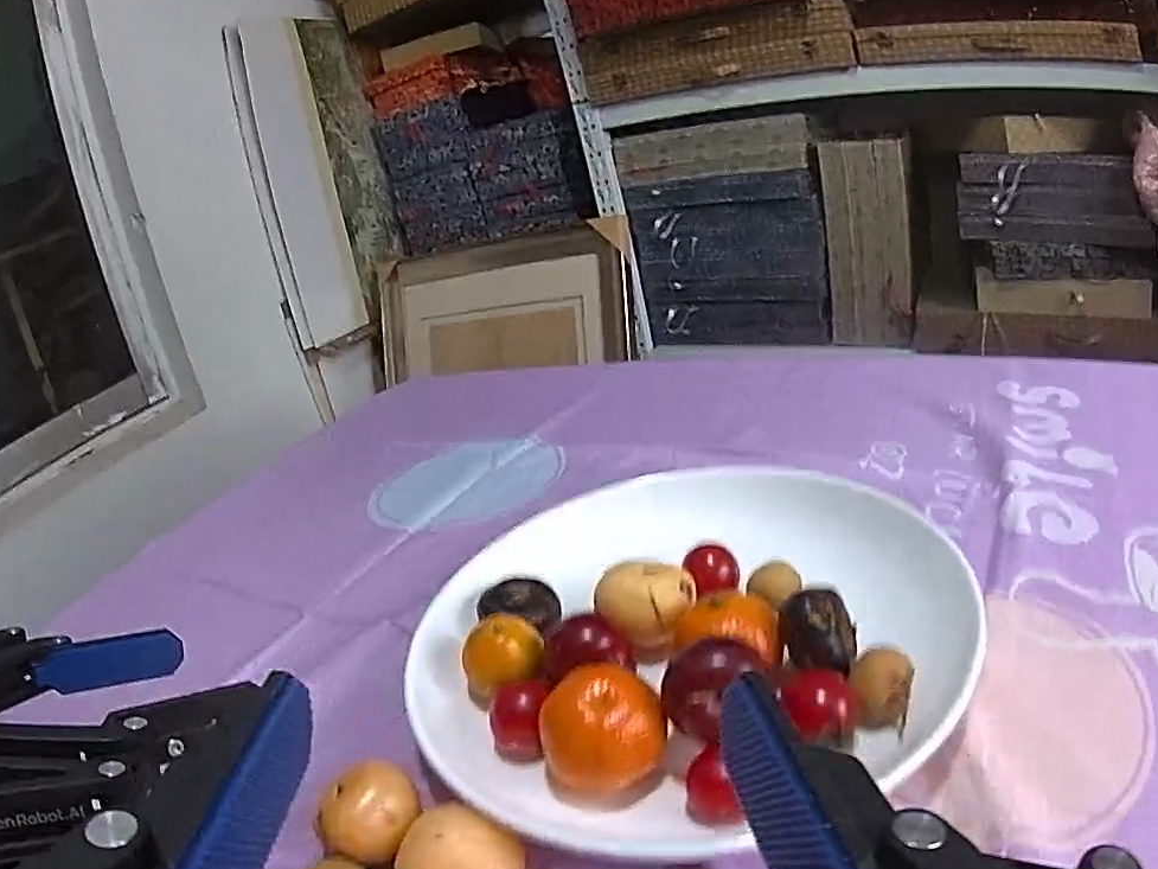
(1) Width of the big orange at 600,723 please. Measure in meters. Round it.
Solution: I'd put it at 0.05 meters.
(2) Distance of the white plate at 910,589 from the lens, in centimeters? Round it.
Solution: About 30 centimeters from the camera.
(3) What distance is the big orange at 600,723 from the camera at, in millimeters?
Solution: The depth is 250 millimeters.
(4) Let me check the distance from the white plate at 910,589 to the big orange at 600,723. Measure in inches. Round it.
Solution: Roughly 6 inches in a straight line.
